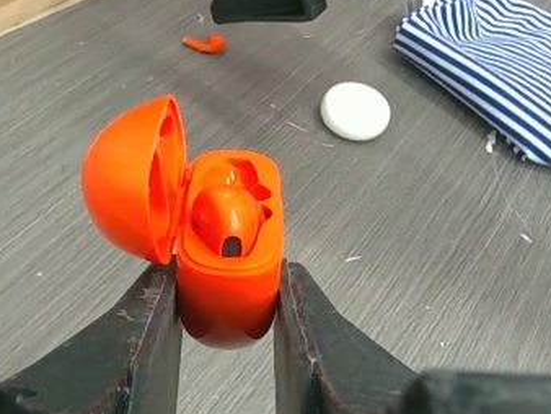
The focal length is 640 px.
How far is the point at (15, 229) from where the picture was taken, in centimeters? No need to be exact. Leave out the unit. 36
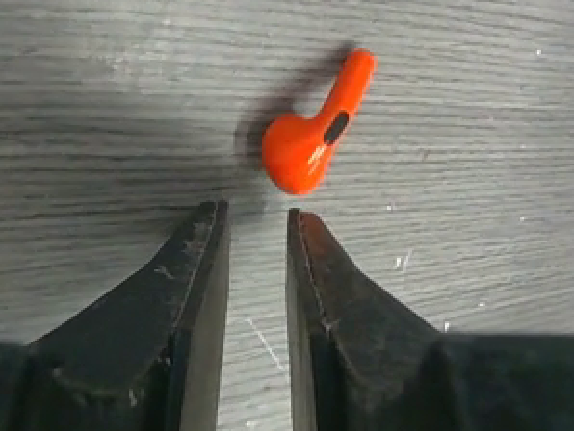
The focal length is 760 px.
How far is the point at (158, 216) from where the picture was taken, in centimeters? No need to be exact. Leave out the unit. 14
